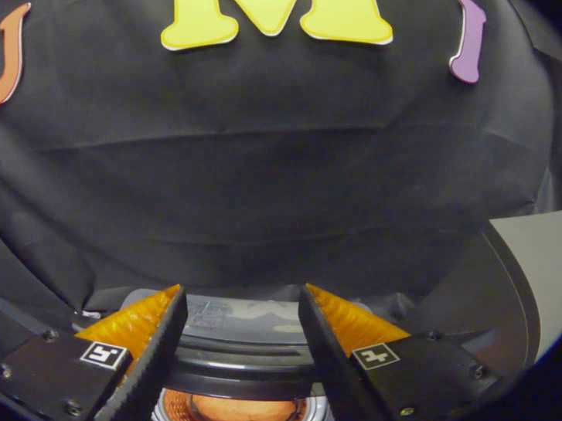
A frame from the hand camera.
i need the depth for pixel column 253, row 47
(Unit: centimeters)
around 23.4 centimeters
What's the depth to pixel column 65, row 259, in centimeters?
around 52.2 centimeters
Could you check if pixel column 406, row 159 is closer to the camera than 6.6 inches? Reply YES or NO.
NO
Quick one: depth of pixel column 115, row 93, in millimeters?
around 251 millimeters
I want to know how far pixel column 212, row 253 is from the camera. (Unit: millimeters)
around 477 millimeters
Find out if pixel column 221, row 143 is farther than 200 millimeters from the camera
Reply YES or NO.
YES
